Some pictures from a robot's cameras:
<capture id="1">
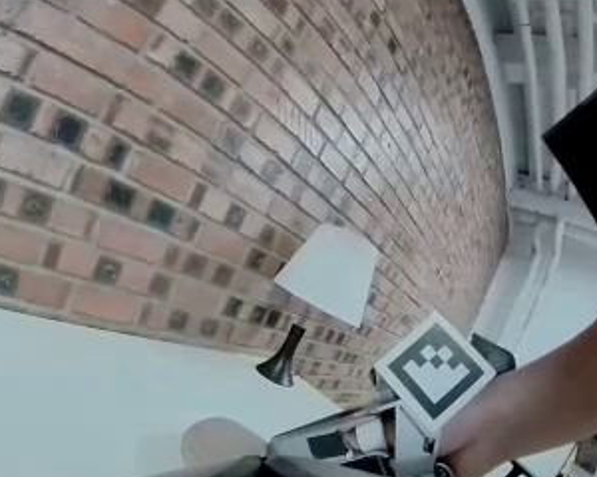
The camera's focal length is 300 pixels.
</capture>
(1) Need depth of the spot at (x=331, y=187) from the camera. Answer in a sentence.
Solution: The spot at (x=331, y=187) lies at roughly 0.780 meters from the camera.
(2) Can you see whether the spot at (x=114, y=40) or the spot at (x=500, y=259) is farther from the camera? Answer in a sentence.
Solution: Comparing the spot at (x=500, y=259) and the spot at (x=114, y=40), the more distant object is the spot at (x=500, y=259).
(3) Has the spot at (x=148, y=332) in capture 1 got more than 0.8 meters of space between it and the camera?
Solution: no
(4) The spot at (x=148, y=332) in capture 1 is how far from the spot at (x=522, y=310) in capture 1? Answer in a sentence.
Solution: distance from the spot at (x=522, y=310) in capture 1 to the spot at (x=148, y=332) in capture 1 is roughly 2.916 meters
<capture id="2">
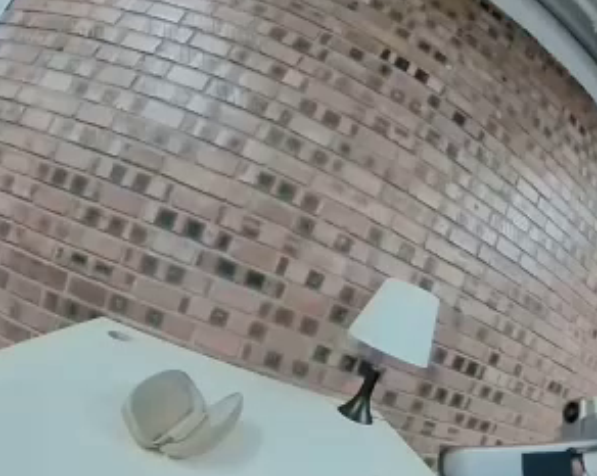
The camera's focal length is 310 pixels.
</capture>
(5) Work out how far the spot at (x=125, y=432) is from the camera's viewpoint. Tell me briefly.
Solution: The depth at the spot at (x=125, y=432) is 0.332 meters.
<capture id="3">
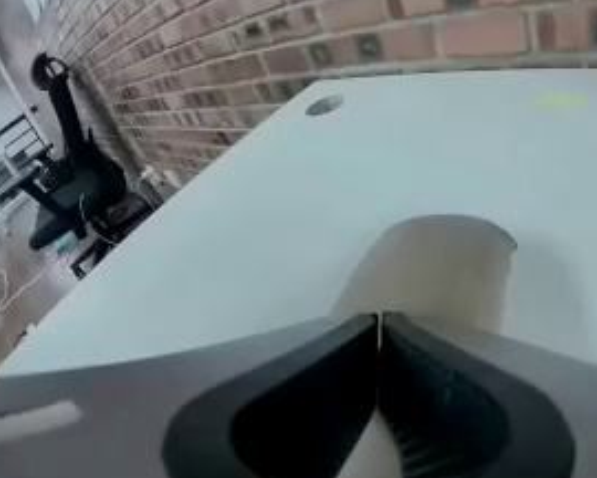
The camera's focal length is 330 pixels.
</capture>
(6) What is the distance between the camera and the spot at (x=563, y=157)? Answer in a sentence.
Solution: In this image, the depth of the spot at (x=563, y=157) is roughly 0.204 meters.
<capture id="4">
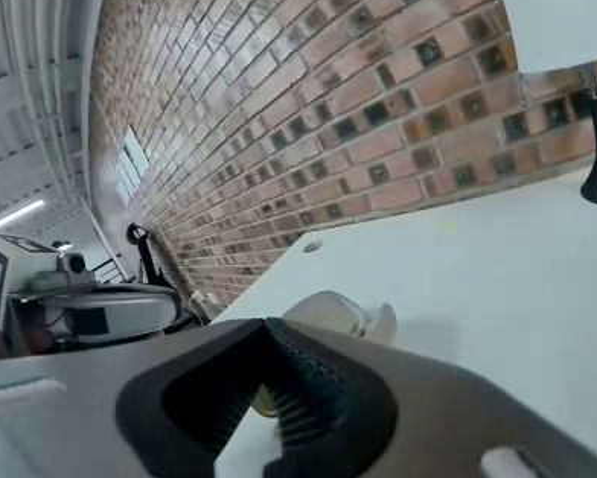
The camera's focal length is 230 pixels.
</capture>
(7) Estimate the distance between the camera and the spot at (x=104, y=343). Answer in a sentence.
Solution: The z-distance from the camera to the spot at (x=104, y=343) is 0.132 meters.
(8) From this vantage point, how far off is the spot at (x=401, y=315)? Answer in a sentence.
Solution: Judging by eye, the spot at (x=401, y=315) is 0.284 meters from the camera.
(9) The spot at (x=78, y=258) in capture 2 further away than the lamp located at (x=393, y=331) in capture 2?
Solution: yes
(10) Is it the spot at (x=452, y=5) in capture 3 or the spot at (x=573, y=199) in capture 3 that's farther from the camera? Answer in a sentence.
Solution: Comparing the spot at (x=452, y=5) in capture 3 with the spot at (x=573, y=199) in capture 3, the object at greater depth is the spot at (x=452, y=5) in capture 3.
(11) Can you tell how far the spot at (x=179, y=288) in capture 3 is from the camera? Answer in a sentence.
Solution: Seen from the camera, the spot at (x=179, y=288) in capture 3 lies at a depth of 0.304 meters.
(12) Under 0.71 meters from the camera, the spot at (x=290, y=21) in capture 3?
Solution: yes
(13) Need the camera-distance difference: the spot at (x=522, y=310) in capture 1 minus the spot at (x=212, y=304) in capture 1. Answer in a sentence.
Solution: The spot at (x=522, y=310) in capture 1 is more remote from the camera than the spot at (x=212, y=304) in capture 1 by 1.725 meters.
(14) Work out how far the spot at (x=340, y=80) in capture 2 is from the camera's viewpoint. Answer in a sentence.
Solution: In camera coordinates, the spot at (x=340, y=80) in capture 2 has a depth of 0.884 meters.
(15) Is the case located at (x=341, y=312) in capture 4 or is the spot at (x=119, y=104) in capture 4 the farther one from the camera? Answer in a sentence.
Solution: Of the case located at (x=341, y=312) in capture 4 and the spot at (x=119, y=104) in capture 4, the one with the larger depth is the spot at (x=119, y=104) in capture 4.
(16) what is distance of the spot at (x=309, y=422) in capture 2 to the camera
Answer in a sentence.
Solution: The range from the camera to the spot at (x=309, y=422) in capture 2 is 0.569 meters.
